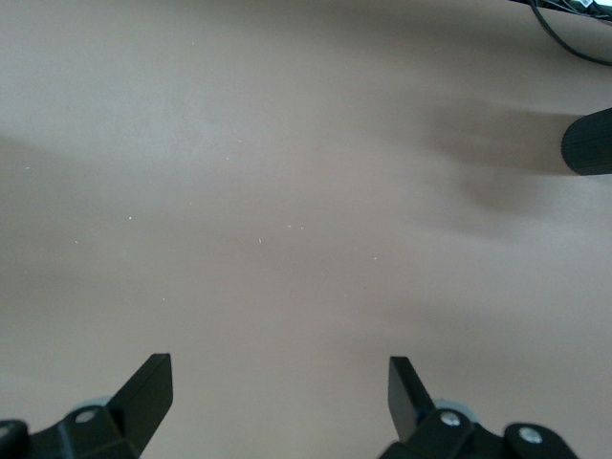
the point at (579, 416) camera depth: 0.635 meters
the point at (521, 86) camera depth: 0.584 meters
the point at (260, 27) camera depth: 0.581 meters
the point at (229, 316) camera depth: 0.628 meters
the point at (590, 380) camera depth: 0.629 meters
